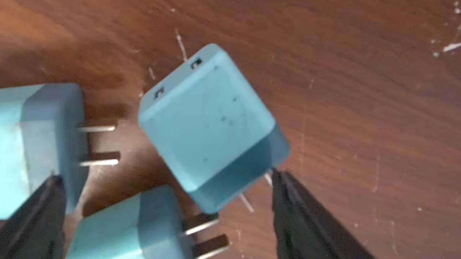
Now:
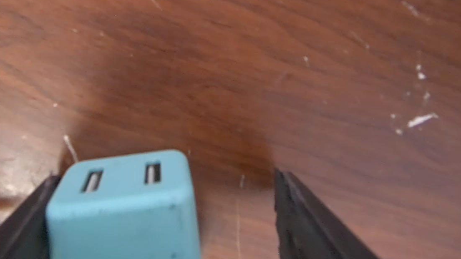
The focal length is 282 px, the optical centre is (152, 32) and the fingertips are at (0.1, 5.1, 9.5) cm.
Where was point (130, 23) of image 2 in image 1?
out of view
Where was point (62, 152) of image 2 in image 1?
[174, 49]
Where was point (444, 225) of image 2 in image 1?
out of view
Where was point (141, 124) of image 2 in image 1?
[238, 31]
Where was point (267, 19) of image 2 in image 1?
out of view
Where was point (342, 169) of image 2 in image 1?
[389, 81]
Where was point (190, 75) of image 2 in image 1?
out of view
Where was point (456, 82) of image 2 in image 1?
out of view
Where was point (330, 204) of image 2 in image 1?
[376, 109]
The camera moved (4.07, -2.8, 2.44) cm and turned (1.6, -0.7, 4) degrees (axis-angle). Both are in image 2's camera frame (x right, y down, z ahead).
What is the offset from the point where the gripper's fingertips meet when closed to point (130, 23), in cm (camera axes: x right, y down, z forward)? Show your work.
In image 1: out of view, so can't triangulate
Estimated depth ≈ 8.8 cm
Right of the camera = (x − centre x) × depth / focal length = (130 − 152) × 8.8 / 282 = -0.7 cm
Down from the camera = (y − centre y) × depth / focal length = (23 − 32) × 8.8 / 282 = -0.3 cm
Offset = (right, down, depth) − fingertips = (-0.7, -0.3, 8.8) − (0.1, 5.1, 9.5) = (-0.8, -5.4, -0.7) cm
Would closing now pinch that exact spot? no
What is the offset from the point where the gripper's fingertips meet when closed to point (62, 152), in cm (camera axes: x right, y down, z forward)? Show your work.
In image 1: (174, 49)
Lens distortion: small
Without the rotation = (174, 49) rotated by (-1.6, 0.7, -4) degrees = (179, 55)
Parallax in x = 179 − 62 = 117 px
Pixels from centre = 179 − 152 = 27 px
Depth = (focal length × move right − pixels from centre × move ahead) / parallax = (282 × 4.07 − 27 × 2.44) / 117 = (1147.74 − 65.88) / 117 = 1081.86 / 117 = 9.2 cm
Right of the camera ≈ -3.0 cm
Down from the camera ≈ 3.7 cm
Offset = (right, down, depth) − fingertips = (-3.0, 3.7, 9.2) − (0.1, 5.1, 9.5) = (-3.1, -1.4, -0.3) cm
Would closing now pinch that exact spot? maybe
